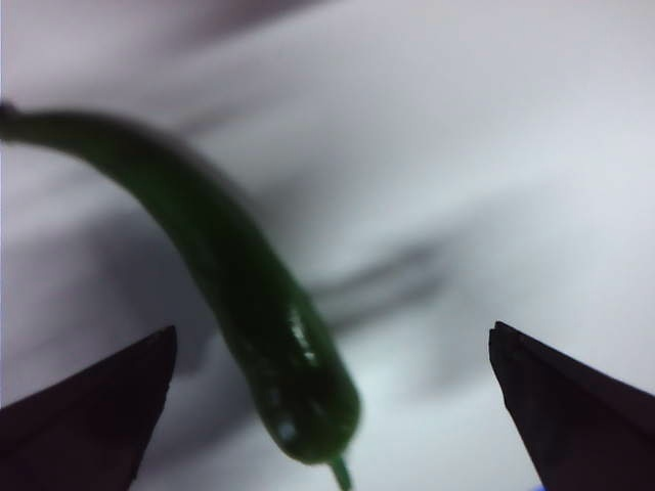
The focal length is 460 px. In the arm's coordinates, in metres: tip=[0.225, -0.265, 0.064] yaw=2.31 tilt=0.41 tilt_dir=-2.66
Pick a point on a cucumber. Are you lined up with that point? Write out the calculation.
Cucumber: at (257, 318)
Going straight down, the gripper lands at: (326, 326)
Error right in the picture ≈ -0.023 m
Error up in the picture ≈ 0.005 m
Picture right, in the arm's axes = (cos(yaw), sin(yaw)) = (cos(2.31), sin(2.31)) = (-0.674, 0.739)
Picture up, in the arm's axes = (-sin(yaw), cos(yaw)) = (-0.739, -0.674)
Move = error right × picture right + error up × picture up = -0.023 × (-0.674, 0.739) + 0.005 × (-0.739, -0.674) = (0.012, -0.020) m
Target = tip + move = (0.225, -0.265) + (0.012, -0.020) = (0.237, -0.285) m
Distance to move = √(0.012² + (-0.020)²) = 0.023 m
Lined up (within 0.02 m)? 0.023 ≥ 0.02, so no
